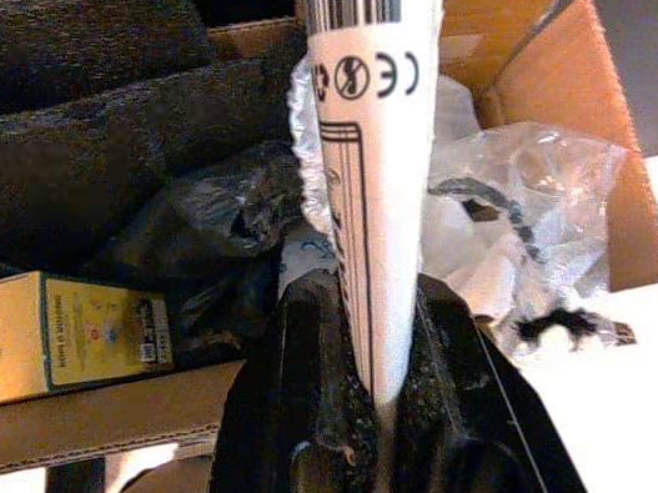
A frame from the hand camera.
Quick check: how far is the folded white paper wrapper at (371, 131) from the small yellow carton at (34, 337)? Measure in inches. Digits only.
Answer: 12.2
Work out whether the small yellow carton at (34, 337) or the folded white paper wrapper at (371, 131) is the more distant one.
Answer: small yellow carton
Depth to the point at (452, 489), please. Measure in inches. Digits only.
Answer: 2.5
